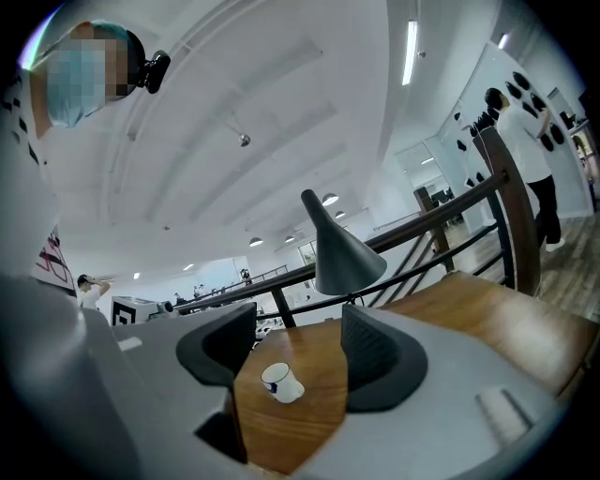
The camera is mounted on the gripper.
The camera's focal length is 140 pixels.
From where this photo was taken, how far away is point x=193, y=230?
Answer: ~461 cm
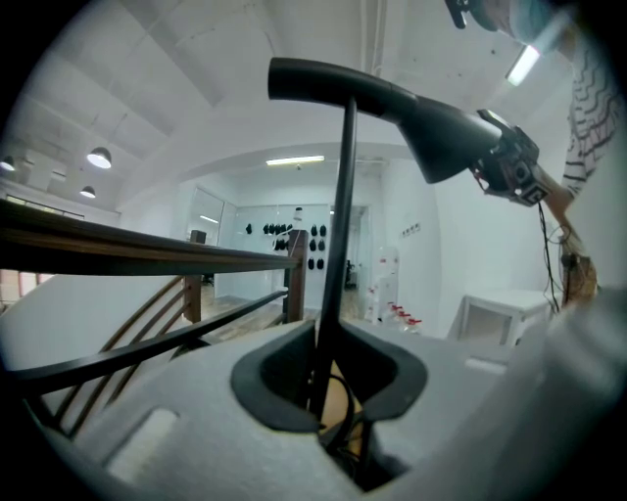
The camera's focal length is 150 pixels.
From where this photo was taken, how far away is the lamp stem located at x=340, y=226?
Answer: ~10 cm
